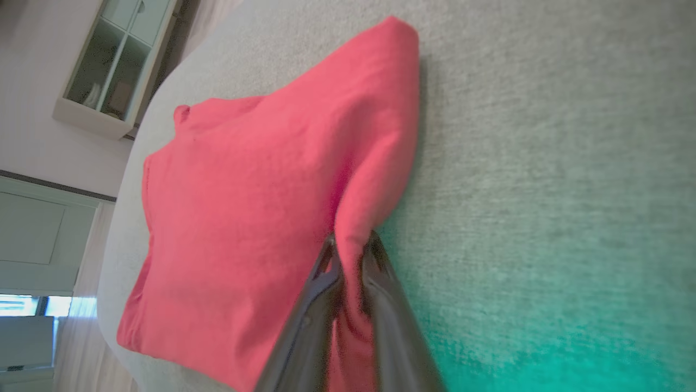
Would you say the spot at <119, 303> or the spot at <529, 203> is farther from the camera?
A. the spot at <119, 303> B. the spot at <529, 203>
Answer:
A
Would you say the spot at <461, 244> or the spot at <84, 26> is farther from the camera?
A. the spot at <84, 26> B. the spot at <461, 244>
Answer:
A
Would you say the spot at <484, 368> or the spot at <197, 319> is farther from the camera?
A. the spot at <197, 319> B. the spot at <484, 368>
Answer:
A
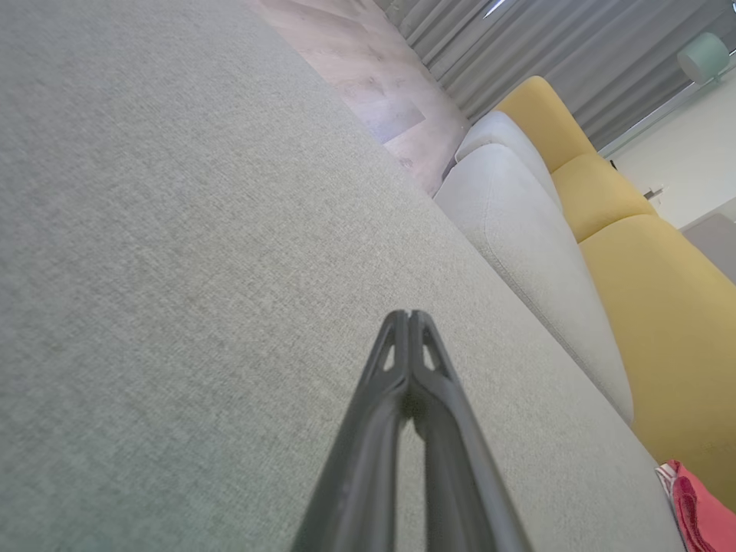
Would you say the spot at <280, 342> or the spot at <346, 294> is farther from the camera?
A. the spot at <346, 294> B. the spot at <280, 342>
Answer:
A
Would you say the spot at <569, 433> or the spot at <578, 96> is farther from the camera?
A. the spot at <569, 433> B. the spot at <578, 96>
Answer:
B
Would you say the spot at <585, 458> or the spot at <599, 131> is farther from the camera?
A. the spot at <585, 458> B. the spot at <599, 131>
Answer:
B
